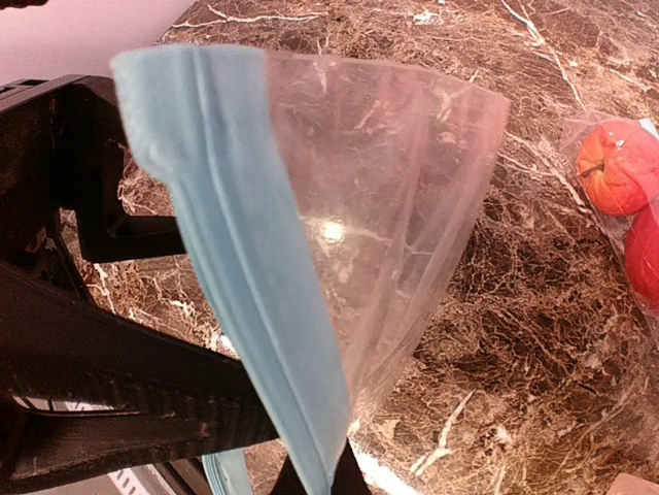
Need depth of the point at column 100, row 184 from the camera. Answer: Approx. 0.098m
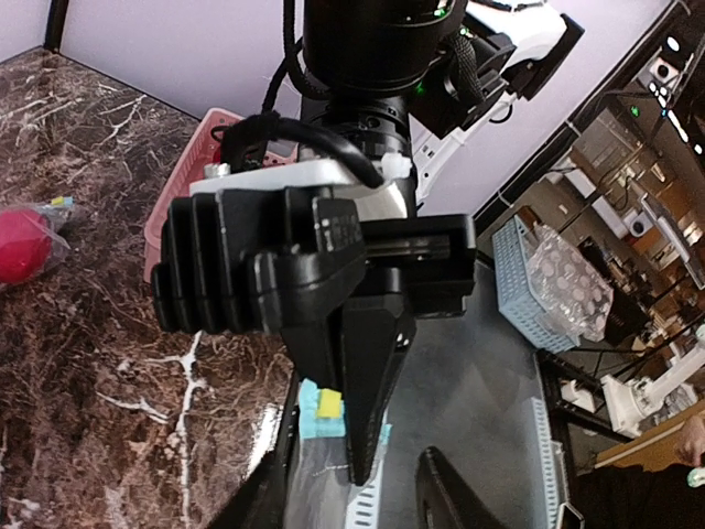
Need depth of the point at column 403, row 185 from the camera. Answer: Approx. 0.154m
